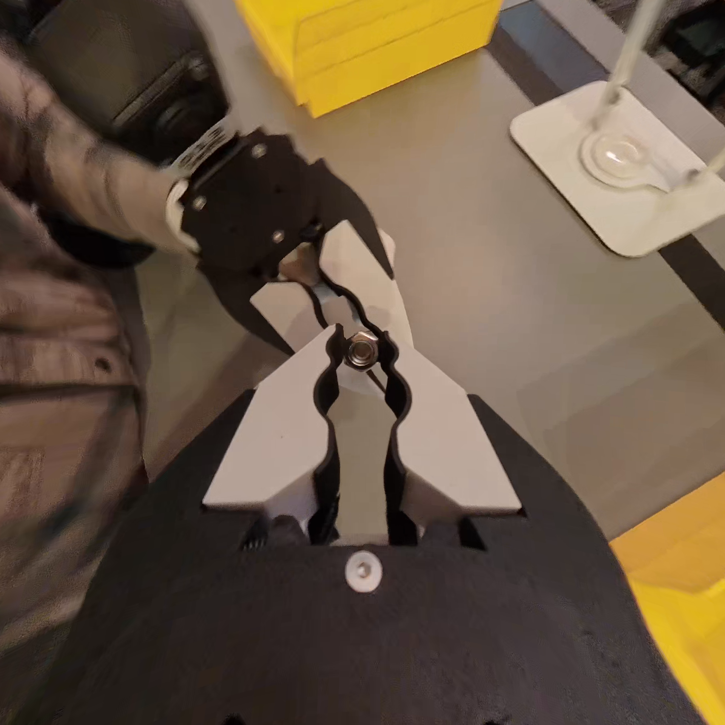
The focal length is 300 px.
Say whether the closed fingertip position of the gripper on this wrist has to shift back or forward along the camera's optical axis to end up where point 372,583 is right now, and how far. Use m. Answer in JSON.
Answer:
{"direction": "back", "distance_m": 0.102}

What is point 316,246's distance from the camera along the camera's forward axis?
0.575 feet

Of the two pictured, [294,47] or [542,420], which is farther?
[294,47]

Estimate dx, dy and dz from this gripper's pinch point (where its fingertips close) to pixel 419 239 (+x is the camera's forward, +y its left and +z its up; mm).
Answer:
(192, -64, 124)

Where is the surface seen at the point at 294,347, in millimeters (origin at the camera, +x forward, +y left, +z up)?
(167, 37, 8)

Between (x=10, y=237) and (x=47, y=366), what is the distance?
0.113 metres

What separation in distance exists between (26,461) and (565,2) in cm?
81.2

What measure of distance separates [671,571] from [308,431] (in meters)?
0.261

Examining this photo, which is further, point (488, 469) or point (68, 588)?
point (68, 588)

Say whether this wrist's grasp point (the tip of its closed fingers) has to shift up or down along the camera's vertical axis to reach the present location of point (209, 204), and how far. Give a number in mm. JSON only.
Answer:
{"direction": "up", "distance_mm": 66}

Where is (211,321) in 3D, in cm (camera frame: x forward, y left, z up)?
(32.4, 16.1, 4.4)

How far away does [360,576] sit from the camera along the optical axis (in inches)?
2.09

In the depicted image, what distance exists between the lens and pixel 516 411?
29.1 centimetres

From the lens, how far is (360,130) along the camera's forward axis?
0.389 metres

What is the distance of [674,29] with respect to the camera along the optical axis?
4.635ft

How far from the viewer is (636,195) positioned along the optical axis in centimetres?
34.6

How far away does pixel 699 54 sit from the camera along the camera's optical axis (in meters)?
1.365

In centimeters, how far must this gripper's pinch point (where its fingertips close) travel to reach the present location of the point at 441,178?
31.2

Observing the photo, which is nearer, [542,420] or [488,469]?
[488,469]

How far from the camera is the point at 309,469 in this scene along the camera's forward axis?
70 millimetres

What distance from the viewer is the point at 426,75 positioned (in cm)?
41.1

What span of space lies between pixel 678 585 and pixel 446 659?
9.35 inches

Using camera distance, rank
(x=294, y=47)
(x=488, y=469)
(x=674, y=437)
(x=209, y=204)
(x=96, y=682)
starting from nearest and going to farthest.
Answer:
(x=96, y=682), (x=488, y=469), (x=209, y=204), (x=674, y=437), (x=294, y=47)

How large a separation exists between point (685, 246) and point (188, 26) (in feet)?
1.551

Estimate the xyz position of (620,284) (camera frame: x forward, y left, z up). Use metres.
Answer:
(0.322, -0.273, 0.082)

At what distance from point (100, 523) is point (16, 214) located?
0.250 metres

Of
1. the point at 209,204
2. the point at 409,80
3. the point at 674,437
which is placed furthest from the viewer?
the point at 409,80
